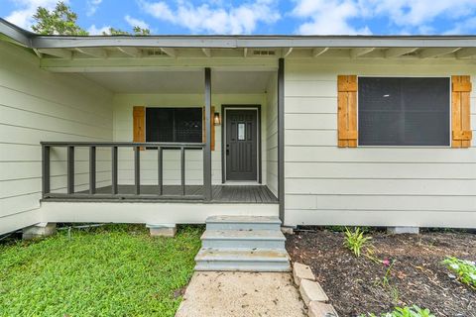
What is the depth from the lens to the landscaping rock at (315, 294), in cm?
190.9
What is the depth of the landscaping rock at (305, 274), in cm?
221.9
